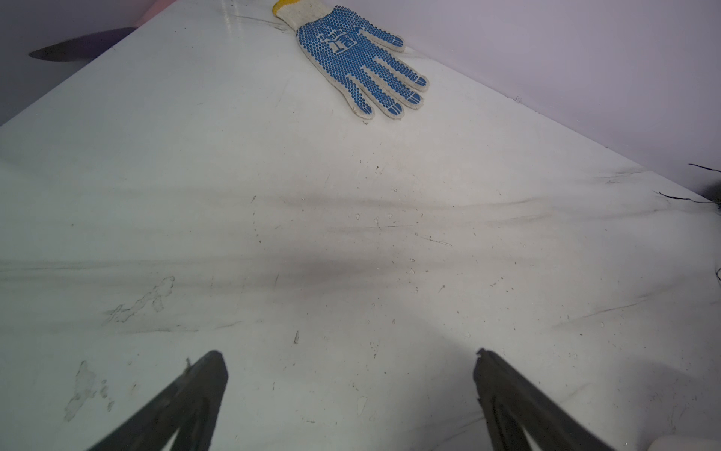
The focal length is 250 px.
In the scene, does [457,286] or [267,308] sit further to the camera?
[457,286]

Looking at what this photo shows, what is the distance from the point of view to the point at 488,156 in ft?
1.067

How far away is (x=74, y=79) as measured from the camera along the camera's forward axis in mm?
238

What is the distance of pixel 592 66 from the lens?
0.347 m

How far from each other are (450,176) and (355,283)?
0.168 meters

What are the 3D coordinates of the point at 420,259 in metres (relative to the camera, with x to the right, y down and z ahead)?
(0.063, 0.035, 0.246)

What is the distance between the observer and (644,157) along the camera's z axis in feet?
1.312

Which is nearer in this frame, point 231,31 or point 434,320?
point 434,320

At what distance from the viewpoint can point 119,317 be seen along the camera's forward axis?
0.176 m

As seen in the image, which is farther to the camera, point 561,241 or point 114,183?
point 561,241

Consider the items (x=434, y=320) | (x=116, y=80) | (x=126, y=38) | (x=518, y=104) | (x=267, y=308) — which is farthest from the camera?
(x=518, y=104)

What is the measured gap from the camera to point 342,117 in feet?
0.965

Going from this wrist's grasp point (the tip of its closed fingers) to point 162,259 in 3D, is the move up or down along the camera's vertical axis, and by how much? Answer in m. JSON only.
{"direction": "up", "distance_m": 0.023}

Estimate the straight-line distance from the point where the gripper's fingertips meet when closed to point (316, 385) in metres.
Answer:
0.114

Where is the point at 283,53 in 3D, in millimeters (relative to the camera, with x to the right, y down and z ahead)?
(-89, -195, 313)

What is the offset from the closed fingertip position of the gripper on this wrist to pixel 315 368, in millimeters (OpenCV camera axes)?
(-30, 52, 95)

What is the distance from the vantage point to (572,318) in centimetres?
25.9

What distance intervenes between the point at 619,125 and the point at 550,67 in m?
0.143

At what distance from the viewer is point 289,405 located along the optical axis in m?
0.178

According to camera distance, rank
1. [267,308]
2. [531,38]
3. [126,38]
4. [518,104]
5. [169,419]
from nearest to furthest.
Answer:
1. [169,419]
2. [267,308]
3. [126,38]
4. [531,38]
5. [518,104]

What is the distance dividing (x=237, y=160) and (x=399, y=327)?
207mm

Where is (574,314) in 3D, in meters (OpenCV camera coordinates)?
(0.227, 0.090, 0.262)

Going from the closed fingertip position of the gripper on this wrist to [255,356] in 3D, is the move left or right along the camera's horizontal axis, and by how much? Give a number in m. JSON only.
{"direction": "left", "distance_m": 0.073}

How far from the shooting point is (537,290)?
0.861 ft

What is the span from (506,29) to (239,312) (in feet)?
1.506

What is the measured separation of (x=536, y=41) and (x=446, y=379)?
16.43 inches

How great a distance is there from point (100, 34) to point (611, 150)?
2.246 ft
